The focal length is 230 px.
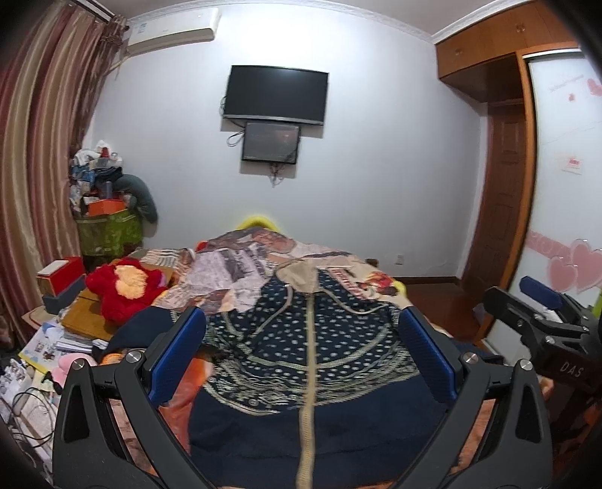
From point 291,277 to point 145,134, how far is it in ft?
5.642

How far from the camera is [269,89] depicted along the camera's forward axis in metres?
1.385

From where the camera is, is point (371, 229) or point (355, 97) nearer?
point (355, 97)

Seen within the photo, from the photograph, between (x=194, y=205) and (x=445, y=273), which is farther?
(x=445, y=273)

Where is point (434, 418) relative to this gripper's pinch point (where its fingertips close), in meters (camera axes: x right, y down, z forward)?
(0.188, 0.216, 0.086)

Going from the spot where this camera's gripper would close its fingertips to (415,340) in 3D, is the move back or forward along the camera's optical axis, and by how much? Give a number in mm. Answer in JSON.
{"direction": "back", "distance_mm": 39}

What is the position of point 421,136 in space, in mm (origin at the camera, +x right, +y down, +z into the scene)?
(1046, -928, 1674)

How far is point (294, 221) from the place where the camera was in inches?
70.77

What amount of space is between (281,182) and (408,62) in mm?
1628

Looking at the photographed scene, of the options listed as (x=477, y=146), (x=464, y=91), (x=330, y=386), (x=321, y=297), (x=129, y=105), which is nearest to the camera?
(x=330, y=386)

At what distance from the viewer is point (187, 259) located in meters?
1.097

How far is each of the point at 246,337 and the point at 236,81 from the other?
165.7cm

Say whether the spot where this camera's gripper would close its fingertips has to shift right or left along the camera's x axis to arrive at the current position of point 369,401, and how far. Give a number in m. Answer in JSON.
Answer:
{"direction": "right", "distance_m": 0.098}

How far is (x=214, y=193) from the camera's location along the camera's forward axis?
1645 millimetres

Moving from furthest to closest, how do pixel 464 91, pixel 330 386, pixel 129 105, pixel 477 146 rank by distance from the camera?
1. pixel 477 146
2. pixel 464 91
3. pixel 129 105
4. pixel 330 386

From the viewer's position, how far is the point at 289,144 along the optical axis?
60.13 inches

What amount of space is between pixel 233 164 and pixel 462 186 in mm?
2142

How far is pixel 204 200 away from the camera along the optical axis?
1650mm

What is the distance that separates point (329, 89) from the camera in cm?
148.6

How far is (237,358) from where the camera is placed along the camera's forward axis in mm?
460

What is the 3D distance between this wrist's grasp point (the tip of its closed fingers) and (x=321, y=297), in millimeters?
512

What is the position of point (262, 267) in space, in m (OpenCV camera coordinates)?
(-0.151, 0.094, 0.866)

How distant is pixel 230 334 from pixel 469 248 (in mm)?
2462

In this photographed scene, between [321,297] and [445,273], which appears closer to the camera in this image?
[321,297]

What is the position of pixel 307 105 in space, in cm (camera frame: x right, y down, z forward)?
(3.8, -98.7, 145.5)

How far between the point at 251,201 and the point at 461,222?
2.054 meters

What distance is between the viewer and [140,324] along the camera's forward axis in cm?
40.9
